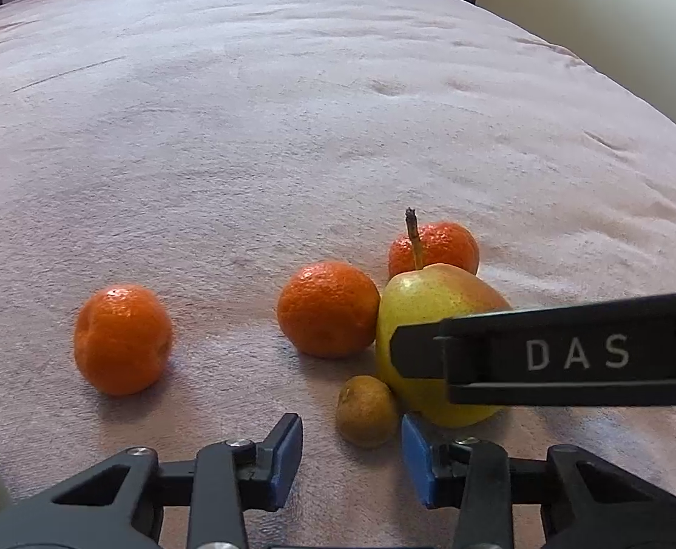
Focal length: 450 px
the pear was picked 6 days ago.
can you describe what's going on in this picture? a dark gripper with blue-tipped fingers is reaching toward some fruit on a pale pinkish fabric surface. there are orange citrus fruits, a yellow-green pear and a little brownish round fruit. a black bar with white lettering sticks in from the right, partly covering the pear.
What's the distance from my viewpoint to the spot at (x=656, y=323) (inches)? 2.4 in
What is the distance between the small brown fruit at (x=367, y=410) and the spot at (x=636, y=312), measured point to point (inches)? 4.7 in
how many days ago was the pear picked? the pear was picked 6 days ago.
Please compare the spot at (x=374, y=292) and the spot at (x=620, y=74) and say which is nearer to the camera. the spot at (x=374, y=292)
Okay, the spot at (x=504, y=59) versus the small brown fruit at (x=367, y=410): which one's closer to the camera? the small brown fruit at (x=367, y=410)
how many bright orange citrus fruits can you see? there are three of them.
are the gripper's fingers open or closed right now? open
